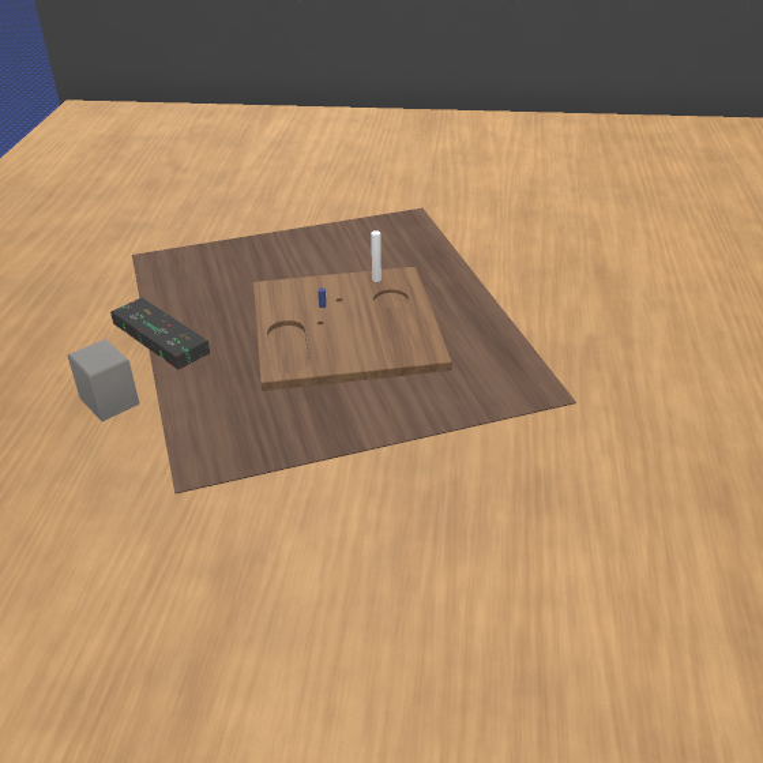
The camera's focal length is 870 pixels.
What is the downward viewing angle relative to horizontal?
~38°

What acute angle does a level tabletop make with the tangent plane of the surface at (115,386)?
~90°

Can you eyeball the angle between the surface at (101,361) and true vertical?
~89°

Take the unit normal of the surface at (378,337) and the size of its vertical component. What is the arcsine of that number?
~90°

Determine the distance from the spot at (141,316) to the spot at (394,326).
~21.0 centimetres

